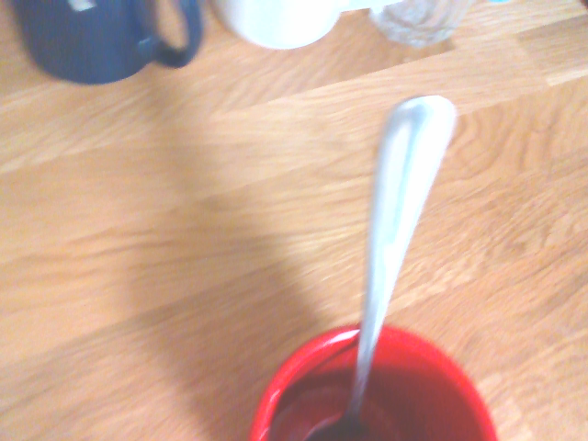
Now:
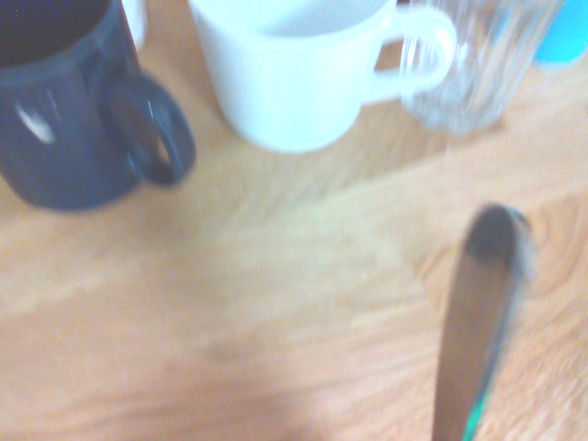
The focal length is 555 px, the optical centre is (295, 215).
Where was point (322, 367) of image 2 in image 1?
[298, 219]
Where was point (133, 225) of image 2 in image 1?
[139, 100]
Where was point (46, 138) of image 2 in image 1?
[75, 9]
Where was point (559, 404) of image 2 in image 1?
[476, 254]
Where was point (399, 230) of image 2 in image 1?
[363, 121]
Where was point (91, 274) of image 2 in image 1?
[104, 136]
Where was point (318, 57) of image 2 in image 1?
out of view
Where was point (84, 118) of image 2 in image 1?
out of view
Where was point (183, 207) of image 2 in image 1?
[182, 88]
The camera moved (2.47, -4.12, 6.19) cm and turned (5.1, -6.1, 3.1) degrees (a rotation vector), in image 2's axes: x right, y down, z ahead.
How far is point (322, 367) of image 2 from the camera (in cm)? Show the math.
Match in image 1: (298, 219)
Lens distortion: small
Without the rotation = (298, 219) rotated by (-5.1, 6.1, -3.1) degrees = (359, 267)
Parallax in y = 267 - 367 = -100 px
Pixels from centre = 267 - 215 = 52 px
Depth = (focal length * move down - pixels from centre * move ahead) / parallax = (555 * (-4.12) - 52 * 6.19) / (-100) = (-2286.6 - 321.88) / (-100) = -2608.48 / (-100) = 26.1 cm
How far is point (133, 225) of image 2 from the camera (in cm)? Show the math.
Match in image 1: (139, 100)
Lens distortion: small
Without the rotation = (139, 100) rotated by (-5.1, 6.1, -3.1) degrees = (198, 160)
Parallax in x = 198 - 133 = 65 px
Pixels from centre = 198 - 295 = -97 px
Depth = (focal length * move right - pixels from centre * move ahead) / parallax = (555 * 2.47 - (-97) * 6.19) / 65 = (1370.85 - (-600.43)) / 65 = 1971.28 / 65 = 30.3 cm
